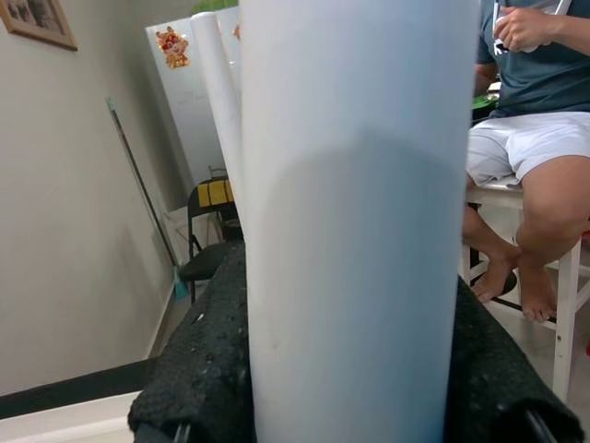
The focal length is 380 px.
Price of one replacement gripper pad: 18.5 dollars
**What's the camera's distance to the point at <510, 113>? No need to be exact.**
roughly 105 cm

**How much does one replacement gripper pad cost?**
One replacement gripper pad costs 18.5 dollars.

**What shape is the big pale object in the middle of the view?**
Roughly a cylinder

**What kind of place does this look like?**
An indoor room, probably in a home

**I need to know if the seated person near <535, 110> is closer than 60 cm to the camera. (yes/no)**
no

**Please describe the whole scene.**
A large, smooth whitish object fills the middle of the view, with dark, rough-textured gripper parts on both sides of its lower end. Behind it are a plain wall, a dark folding chair and a long-handled tool leaning at the left. On the right, a barefoot person in white shorts sits on a white stool.

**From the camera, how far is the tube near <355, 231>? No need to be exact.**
roughly 6 cm

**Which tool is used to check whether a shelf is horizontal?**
A spirit level

